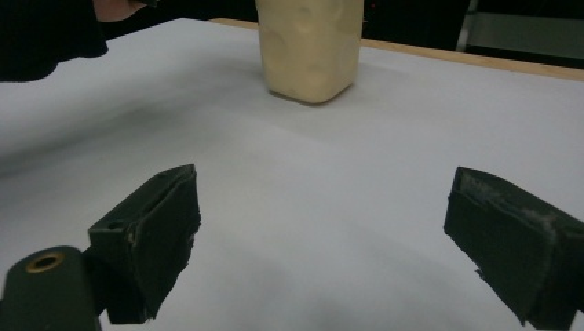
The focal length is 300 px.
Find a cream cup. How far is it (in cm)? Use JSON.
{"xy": [310, 47], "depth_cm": 26.0}
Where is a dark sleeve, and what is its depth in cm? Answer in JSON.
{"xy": [47, 35], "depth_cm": 20.4}
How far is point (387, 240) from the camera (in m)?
0.175
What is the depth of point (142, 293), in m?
0.064
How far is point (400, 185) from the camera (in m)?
0.210
